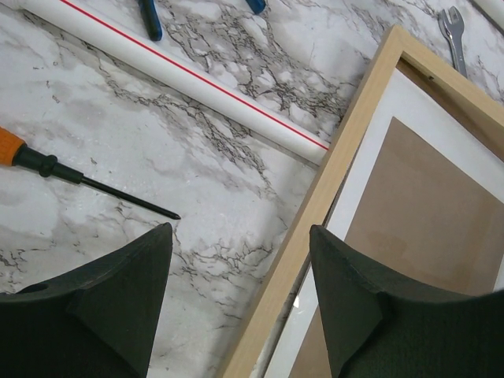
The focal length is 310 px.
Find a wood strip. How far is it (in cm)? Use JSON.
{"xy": [264, 310], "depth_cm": 26.6}
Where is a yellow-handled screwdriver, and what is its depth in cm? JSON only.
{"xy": [16, 153], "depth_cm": 20.7}
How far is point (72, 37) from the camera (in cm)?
24.3
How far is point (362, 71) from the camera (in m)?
0.374
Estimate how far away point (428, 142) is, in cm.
35.5
